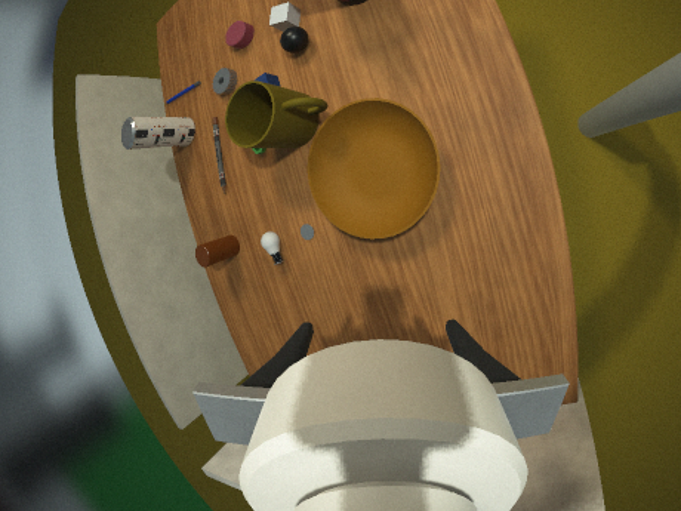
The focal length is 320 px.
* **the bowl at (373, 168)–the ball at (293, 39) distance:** 8.2 inches
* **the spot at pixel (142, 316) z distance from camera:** 26.4 inches
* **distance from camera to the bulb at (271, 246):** 18.6 inches
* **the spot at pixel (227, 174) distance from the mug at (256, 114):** 5.5 inches
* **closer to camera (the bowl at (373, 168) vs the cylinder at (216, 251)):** the bowl
